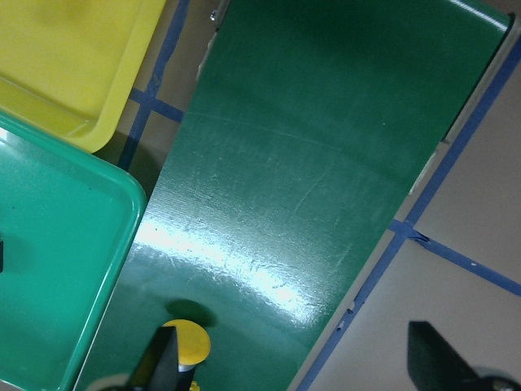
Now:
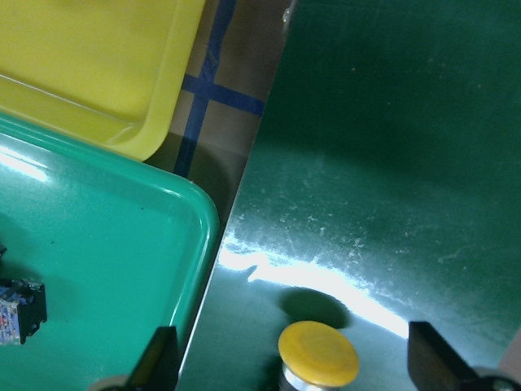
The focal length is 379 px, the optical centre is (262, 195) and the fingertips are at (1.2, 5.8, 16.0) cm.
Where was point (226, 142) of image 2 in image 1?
[161, 144]
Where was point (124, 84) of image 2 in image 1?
[86, 89]
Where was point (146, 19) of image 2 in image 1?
[107, 40]
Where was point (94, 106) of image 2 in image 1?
[60, 104]
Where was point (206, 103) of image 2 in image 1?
[148, 112]
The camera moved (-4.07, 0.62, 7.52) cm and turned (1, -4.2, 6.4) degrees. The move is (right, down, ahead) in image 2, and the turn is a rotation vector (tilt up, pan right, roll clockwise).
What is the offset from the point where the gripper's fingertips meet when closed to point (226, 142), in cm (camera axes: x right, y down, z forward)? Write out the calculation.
Match in image 1: (161, 144)
Lens distortion: small
Corrected for the turn = (161, 144) rotated by (-1, 4.2, -6.4) degrees = (186, 161)
Disparity in x = 186 - 226 = -40 px
Pixels from centre = 186 - 262 = -76 px
Depth = (focal length * move right - pixels from centre * move ahead) / disparity = (379 * (-4.07) - (-76) * 7.52) / (-40) = (-1542.53 - (-571.52)) / (-40) = -971.01 / (-40) = 24.3 cm
Right of the camera = (x - centre x) * depth / focal length = (226 - 262) * 24.3 / 379 = -2.3 cm
Down from the camera = (y - centre y) * depth / focal length = (142 - 195) * 24.3 / 379 = -3.4 cm
Offset = (right, down, depth) - fingertips = (-2.3, -3.4, 24.3) - (1.2, 5.8, 16.0) = (-3.5, -9.2, 8.3) cm
Would closing now pinch that exact spot? no
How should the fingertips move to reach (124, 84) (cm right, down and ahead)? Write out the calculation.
Match in image 1: (86, 89)
Lens distortion: small
Corrected for the turn = (86, 89) rotated by (-1, 4.2, -6.4) degrees = (109, 117)
Disparity in y = 117 - 84 = 33 px
Pixels from centre = 117 - 195 = -78 px
Depth = (focal length * move down - pixels from centre * move ahead) / disparity = (379 * 0.62 - (-78) * 7.52) / 33 = (234.98 - (-586.56)) / 33 = 821.54 / 33 = 24.9 cm
Right of the camera = (x - centre x) * depth / focal length = (124 - 262) * 24.9 / 379 = -9.1 cm
Down from the camera = (y - centre y) * depth / focal length = (84 - 195) * 24.9 / 379 = -7.3 cm
Offset = (right, down, depth) - fingertips = (-9.1, -7.3, 24.9) - (1.2, 5.8, 16.0) = (-10.3, -13.1, 8.9) cm
Would closing now pinch that exact spot? no
